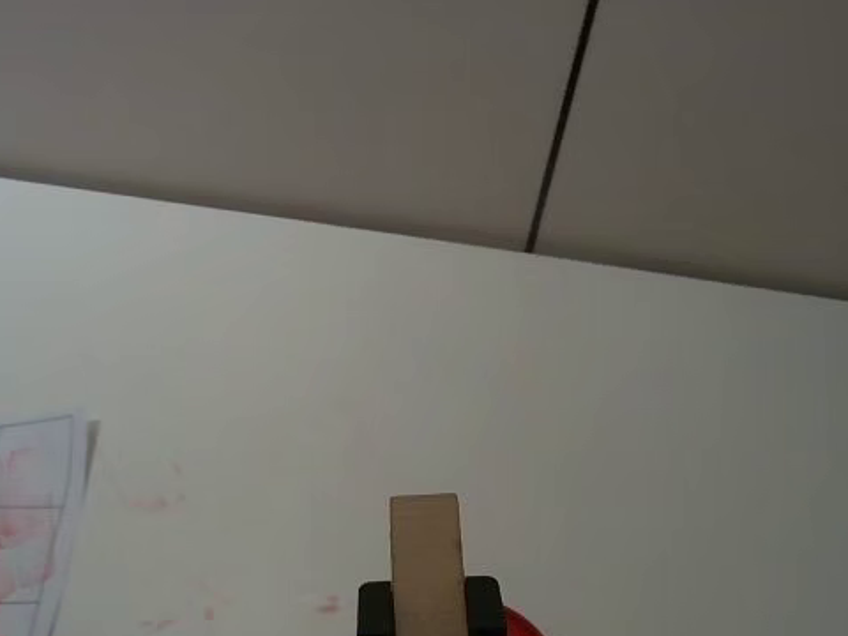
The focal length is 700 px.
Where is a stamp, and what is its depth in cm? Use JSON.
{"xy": [428, 587], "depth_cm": 16.5}
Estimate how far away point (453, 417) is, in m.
0.297
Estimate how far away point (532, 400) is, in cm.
30.3
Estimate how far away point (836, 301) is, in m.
0.338
